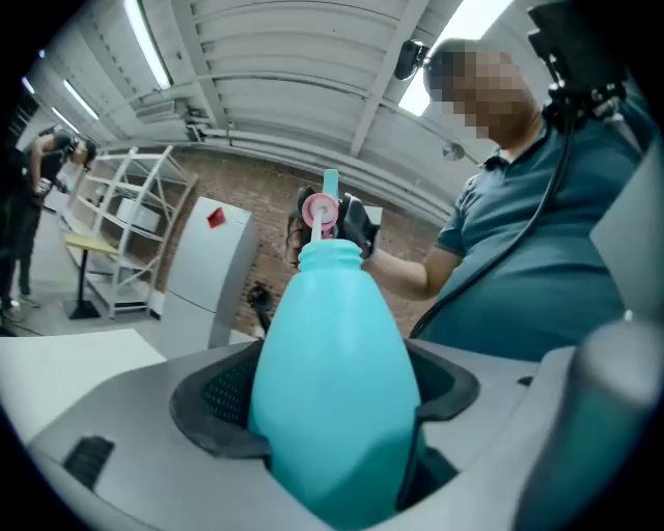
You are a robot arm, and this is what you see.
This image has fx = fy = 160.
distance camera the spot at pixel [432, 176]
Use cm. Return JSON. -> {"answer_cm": 165.1}
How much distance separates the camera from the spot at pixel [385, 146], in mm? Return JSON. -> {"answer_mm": 1510}
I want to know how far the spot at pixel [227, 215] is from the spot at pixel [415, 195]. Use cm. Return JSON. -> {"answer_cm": 200.1}
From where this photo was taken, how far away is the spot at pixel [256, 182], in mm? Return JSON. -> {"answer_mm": 1720}
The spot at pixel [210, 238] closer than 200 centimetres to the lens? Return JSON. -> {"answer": true}
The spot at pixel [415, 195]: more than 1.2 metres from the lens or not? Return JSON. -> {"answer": true}
